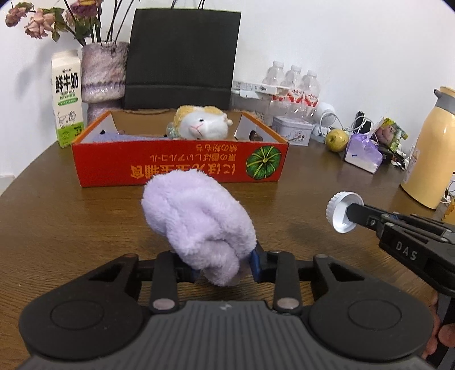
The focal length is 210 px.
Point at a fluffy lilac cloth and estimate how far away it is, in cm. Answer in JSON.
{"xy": [187, 207], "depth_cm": 9.7}
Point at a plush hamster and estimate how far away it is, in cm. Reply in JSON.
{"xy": [193, 122], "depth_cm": 29.1}
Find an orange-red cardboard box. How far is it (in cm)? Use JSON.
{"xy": [237, 158], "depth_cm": 30.6}
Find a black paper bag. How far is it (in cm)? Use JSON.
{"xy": [182, 51], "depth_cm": 39.8}
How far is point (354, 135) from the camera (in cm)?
51.4
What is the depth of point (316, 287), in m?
0.083
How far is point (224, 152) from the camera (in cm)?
29.5
